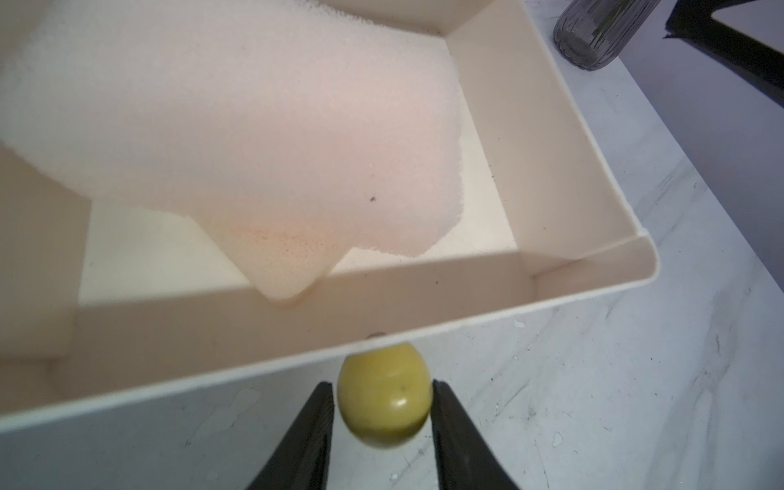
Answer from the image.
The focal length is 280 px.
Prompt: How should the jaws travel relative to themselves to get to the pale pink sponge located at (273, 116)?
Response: Left: 42 mm, up: 80 mm, forward: 49 mm.

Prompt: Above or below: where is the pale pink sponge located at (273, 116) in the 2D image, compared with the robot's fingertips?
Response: Above.

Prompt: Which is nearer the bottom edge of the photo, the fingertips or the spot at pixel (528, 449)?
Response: The spot at pixel (528, 449).

